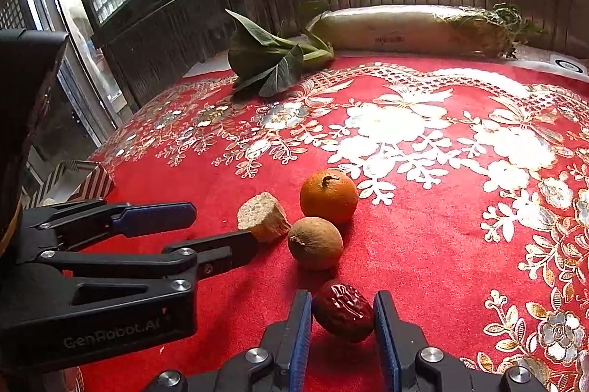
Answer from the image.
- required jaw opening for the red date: 27 millimetres
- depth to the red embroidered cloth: 144 millimetres
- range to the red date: 109 millimetres
